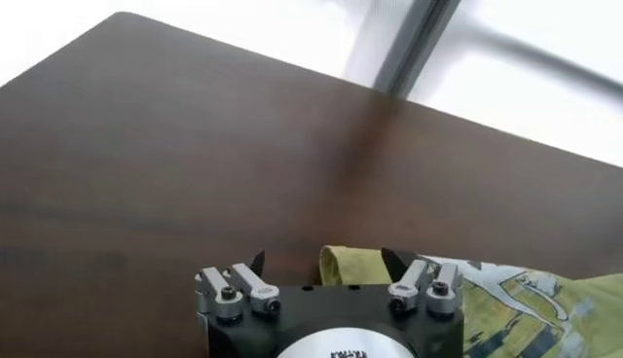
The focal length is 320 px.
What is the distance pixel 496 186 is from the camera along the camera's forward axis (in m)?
0.449

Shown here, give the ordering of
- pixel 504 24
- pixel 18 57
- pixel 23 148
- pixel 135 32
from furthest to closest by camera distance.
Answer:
1. pixel 504 24
2. pixel 18 57
3. pixel 135 32
4. pixel 23 148

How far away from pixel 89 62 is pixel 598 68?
3.493 feet

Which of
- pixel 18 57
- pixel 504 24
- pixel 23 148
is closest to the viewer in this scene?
pixel 23 148

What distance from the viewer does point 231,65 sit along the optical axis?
45.7 cm

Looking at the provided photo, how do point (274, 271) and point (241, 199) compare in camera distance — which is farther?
point (241, 199)

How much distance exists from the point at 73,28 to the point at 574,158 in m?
1.039

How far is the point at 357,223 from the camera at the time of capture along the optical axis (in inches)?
11.66

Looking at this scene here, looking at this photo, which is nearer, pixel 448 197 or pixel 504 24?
pixel 448 197

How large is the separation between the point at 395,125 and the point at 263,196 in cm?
28.8

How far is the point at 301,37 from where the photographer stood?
2.225 ft

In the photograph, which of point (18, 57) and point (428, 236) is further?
point (18, 57)

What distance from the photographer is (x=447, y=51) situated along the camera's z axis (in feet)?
2.413

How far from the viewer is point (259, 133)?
0.353 m

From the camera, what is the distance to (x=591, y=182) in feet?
1.934

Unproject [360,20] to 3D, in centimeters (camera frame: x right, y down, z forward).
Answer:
(10.1, -33.4, 67.0)

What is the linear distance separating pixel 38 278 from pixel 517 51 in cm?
92.6

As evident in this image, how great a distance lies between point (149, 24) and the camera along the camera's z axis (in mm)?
472

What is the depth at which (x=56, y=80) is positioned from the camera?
304 millimetres

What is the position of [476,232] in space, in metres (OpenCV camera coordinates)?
(0.179, 0.057, 0.349)

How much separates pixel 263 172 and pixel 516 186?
38.6 centimetres

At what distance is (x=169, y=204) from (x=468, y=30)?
29.22 inches

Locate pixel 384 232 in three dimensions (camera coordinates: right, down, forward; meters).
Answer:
(0.067, 0.049, 0.300)
